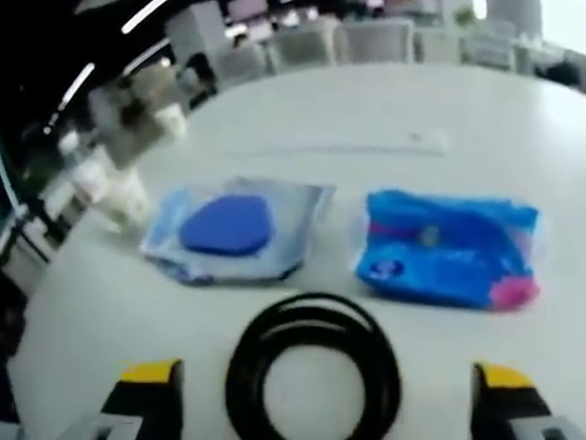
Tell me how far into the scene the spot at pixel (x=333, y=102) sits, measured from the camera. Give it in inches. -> Approximately 18.6 inches.
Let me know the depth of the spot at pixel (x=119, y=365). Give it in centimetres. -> Estimated at 18.0 centimetres.
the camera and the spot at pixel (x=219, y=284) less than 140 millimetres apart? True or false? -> False.
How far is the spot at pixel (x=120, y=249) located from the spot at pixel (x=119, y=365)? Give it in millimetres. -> That's roughly 184 millimetres.
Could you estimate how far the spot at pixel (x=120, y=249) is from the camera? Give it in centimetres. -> Maybe 31.8 centimetres.
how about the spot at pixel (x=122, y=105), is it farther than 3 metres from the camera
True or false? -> True.
